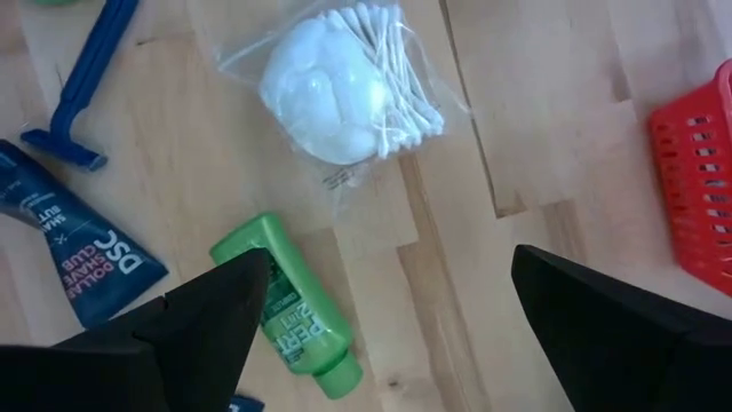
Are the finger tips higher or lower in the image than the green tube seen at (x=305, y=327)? higher
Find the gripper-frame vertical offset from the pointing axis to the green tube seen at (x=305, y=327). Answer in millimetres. down: 61 millimetres
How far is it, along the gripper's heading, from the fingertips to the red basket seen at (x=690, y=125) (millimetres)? 73 millimetres
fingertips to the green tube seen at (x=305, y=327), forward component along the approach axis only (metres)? 0.050 metres
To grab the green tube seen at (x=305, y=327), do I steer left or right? left
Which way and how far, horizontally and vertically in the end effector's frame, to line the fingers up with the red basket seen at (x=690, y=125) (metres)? right: 0.136 metres and up: 0.031 metres
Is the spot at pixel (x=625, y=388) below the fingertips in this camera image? yes
